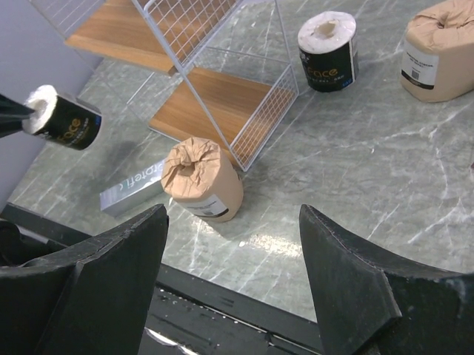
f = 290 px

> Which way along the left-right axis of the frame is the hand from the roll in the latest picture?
left
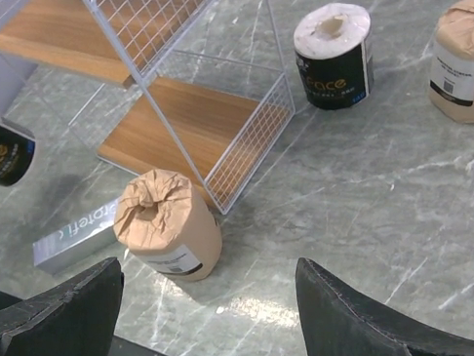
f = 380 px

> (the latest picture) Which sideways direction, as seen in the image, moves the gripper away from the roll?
left
